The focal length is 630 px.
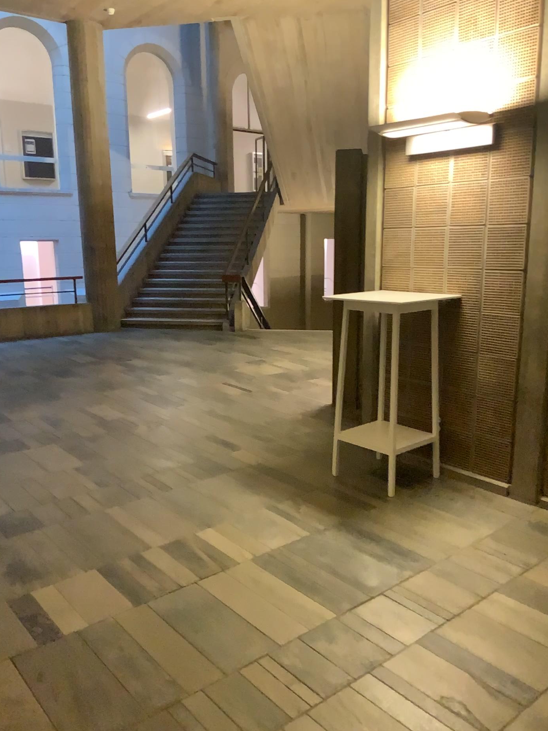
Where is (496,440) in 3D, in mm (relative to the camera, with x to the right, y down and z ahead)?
(1339, 451, 3777)

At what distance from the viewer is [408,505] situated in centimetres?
362

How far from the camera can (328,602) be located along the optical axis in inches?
105

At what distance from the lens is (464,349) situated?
3880 millimetres

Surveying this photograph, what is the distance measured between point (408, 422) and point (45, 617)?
2.63 metres

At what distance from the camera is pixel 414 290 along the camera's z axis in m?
4.11

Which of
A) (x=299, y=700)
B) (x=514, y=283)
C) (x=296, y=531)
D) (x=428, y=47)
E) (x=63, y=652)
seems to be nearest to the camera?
(x=299, y=700)

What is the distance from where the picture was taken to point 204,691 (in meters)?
2.14

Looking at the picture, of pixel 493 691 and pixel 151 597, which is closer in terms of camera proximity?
pixel 493 691

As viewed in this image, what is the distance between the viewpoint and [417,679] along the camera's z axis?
7.20 feet

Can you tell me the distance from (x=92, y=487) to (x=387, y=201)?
8.74 ft

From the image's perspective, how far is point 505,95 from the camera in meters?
3.45

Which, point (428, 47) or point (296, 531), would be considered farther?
point (428, 47)

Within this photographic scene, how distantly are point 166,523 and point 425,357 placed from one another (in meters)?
1.95

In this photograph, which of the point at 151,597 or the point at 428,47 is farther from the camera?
the point at 428,47

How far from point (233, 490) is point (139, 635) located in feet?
4.82

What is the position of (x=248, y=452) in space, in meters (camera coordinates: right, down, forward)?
(-0.18, 0.63, 4.53)

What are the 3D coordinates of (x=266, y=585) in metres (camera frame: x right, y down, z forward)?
(-0.03, 0.98, 2.80)

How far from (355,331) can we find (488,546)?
1.84 meters

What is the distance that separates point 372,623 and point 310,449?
2126mm

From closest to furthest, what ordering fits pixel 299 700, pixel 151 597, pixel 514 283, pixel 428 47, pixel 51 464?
pixel 299 700
pixel 151 597
pixel 514 283
pixel 428 47
pixel 51 464

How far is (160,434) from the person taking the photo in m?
4.91

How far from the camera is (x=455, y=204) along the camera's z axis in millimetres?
3786
